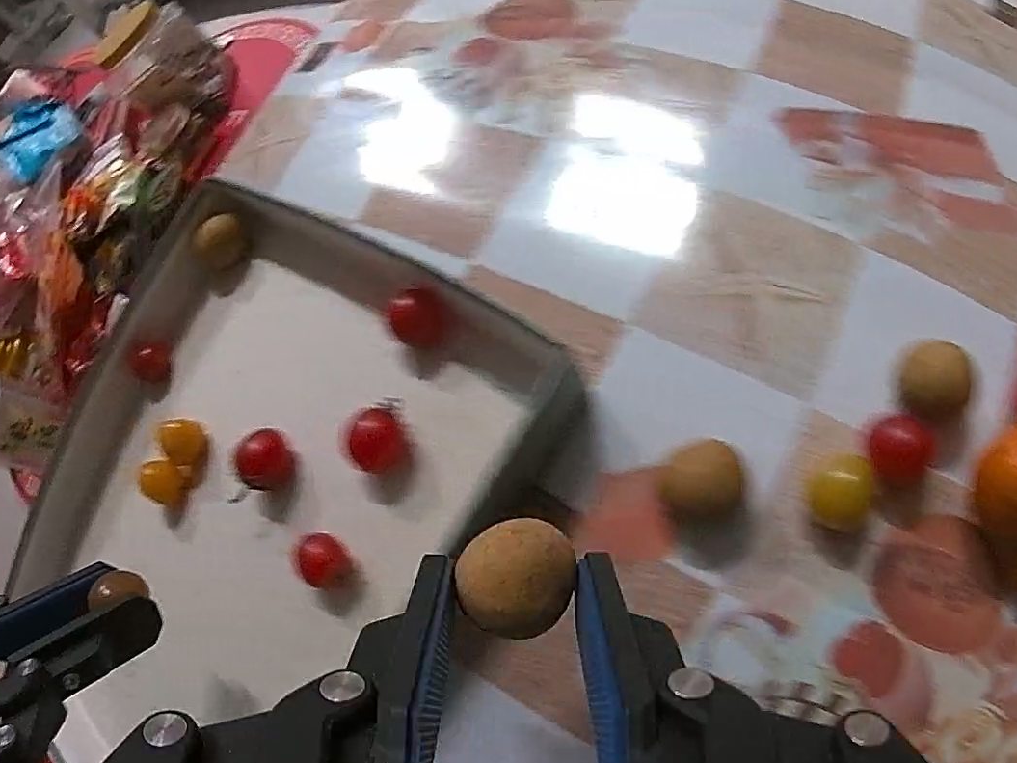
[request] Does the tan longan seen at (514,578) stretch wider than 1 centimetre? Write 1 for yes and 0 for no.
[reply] 1
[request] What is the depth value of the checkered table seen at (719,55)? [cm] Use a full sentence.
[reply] From where the picture was taken, the checkered table seen at (719,55) is about 20.7 centimetres away.
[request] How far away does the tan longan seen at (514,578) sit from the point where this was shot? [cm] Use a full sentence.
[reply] The tan longan seen at (514,578) is at a depth of 11.1 centimetres.
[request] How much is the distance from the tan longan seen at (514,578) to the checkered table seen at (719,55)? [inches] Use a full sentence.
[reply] The segment joining the tan longan seen at (514,578) and the checkered table seen at (719,55) has a length of 9.0 inches.
